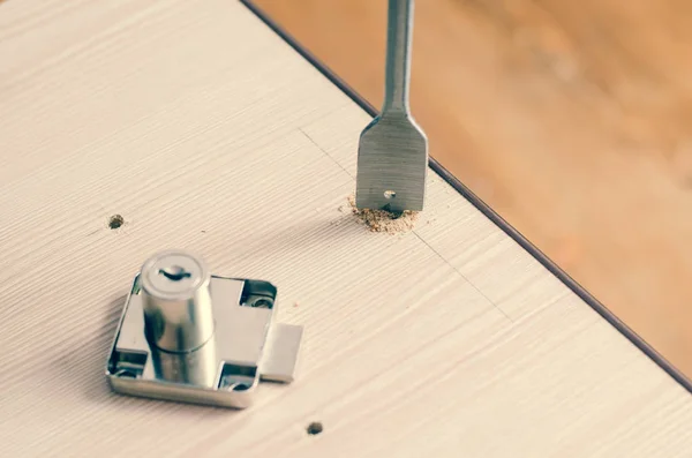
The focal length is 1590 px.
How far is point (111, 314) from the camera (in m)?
0.444
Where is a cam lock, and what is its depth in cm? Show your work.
Pixel: (198, 336)
Endpoints: (118, 327), (298, 347)
Apparent size = √((298 − 118)² + (347 − 327)²) = 181 px
Actual size ≈ 4.8 cm
Distance from the camera = focal length × actual size / apparent size = 1590 × 4.8 / 181 = 42.2 cm
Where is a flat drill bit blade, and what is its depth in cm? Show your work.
Pixel: (392, 165)
Endpoints: (389, 210), (396, 113)
Apparent size = √((396 − 389)² + (210 − 113)²) = 97 px
Actual size ≈ 2.8 cm
Distance from the camera = focal length × actual size / apparent size = 1590 × 2.8 / 97 = 45.9 cm
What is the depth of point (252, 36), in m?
0.522
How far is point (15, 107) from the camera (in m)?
0.503
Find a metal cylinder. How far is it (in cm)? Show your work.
Pixel: (177, 301)
Endpoints: (171, 250), (182, 352)
Apparent size = √((182 − 171)² + (352 − 250)²) = 103 px
Actual size ≈ 2.6 cm
Distance from the camera = focal length × actual size / apparent size = 1590 × 2.6 / 103 = 40.1 cm
